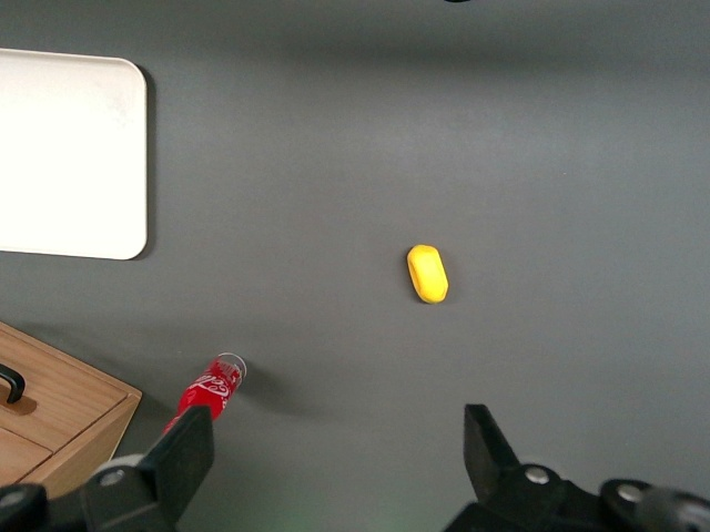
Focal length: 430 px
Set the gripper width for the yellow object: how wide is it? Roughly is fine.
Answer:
4 cm.
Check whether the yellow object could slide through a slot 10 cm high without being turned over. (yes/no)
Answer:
Yes.
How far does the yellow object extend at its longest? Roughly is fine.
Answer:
8 cm.
